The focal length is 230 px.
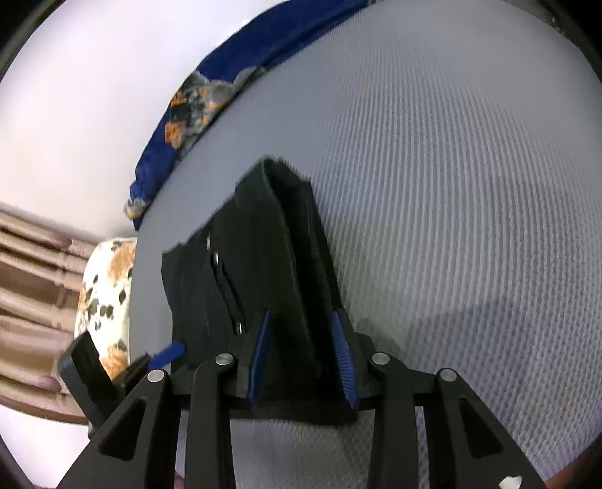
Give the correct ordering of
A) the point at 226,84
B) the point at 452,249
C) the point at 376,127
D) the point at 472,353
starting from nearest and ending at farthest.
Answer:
the point at 472,353 < the point at 452,249 < the point at 376,127 < the point at 226,84

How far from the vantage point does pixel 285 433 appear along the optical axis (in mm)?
156

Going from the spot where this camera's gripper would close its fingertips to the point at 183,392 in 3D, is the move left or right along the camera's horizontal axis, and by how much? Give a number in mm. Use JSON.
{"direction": "left", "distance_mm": 43}

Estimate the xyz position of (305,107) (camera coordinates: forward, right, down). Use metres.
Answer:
(0.252, 0.007, -0.187)

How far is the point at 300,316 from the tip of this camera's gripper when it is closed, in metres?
0.002

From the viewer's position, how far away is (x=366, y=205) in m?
0.169

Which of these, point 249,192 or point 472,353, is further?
point 249,192

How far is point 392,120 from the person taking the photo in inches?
6.68

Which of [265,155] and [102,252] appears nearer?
[265,155]

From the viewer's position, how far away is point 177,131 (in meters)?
0.452

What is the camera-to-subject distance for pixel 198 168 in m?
0.426

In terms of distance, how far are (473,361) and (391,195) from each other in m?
0.127

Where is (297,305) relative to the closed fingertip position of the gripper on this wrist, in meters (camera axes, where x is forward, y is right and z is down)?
(0.002, -0.003, -0.008)

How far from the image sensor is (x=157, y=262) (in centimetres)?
46.0

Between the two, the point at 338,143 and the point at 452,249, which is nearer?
the point at 452,249

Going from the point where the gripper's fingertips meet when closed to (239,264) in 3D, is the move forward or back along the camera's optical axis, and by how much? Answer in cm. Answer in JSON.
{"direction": "forward", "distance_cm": 4.3}

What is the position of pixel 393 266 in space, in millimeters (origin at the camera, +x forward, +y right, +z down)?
(145, 62, 8)

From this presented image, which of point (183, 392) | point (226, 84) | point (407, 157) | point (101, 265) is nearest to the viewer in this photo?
point (183, 392)

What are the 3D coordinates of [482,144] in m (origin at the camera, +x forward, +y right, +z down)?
(0.116, 0.133, -0.081)

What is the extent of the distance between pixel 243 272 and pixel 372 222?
0.102m

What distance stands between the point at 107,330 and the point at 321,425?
2.633 feet

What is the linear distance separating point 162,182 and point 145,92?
0.284 m

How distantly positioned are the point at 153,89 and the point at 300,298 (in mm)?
654

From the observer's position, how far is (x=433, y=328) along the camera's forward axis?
11.9cm

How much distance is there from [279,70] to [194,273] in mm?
387

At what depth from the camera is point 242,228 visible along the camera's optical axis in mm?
171

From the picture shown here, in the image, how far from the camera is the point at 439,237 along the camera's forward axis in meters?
0.129
